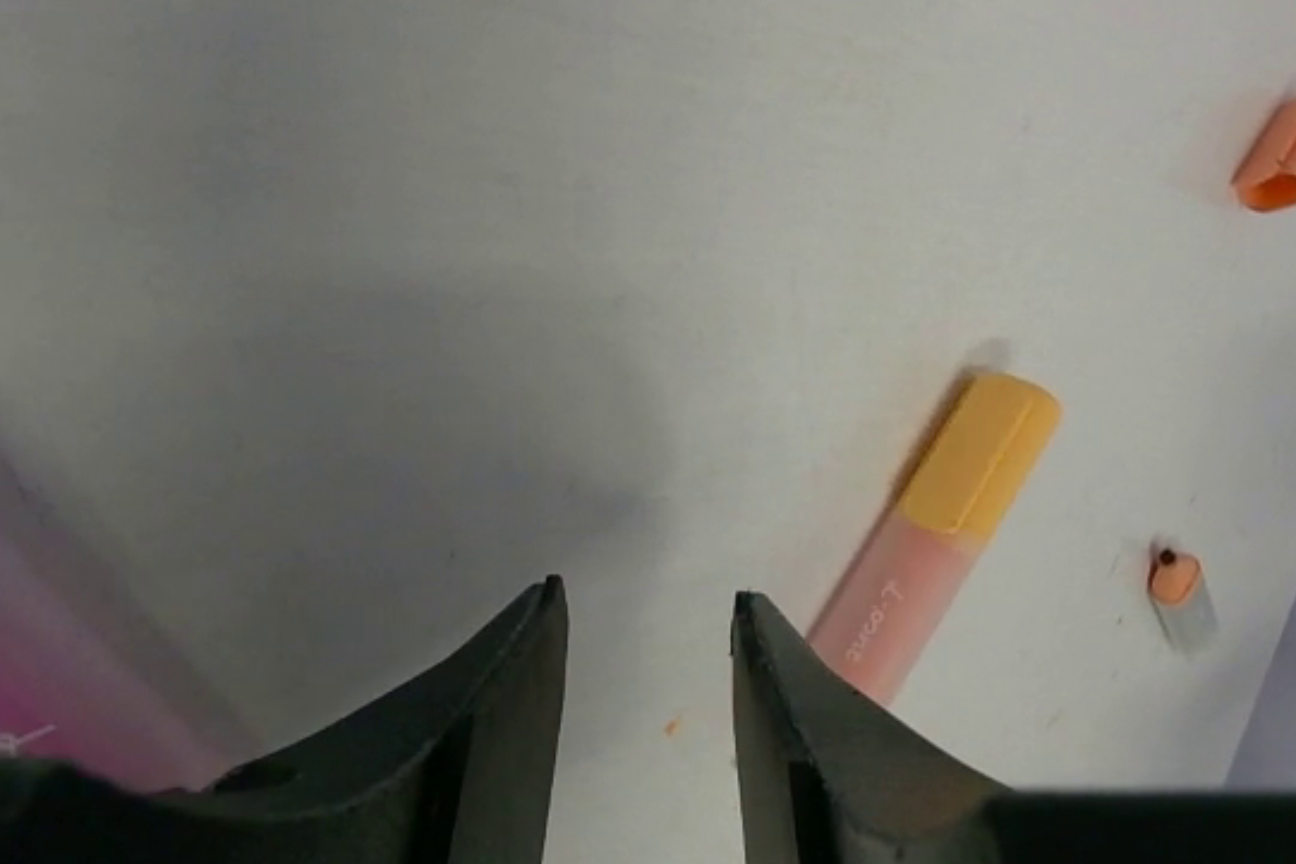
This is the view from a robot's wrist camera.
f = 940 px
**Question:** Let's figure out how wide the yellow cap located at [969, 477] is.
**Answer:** About 0.9 inches, judging by the image.

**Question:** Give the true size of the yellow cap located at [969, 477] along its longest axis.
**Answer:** I'd say 1.7 inches.

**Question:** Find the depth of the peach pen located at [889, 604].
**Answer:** Depth: 8.9 inches.

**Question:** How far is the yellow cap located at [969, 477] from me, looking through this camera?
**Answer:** About 8.8 inches from the camera.

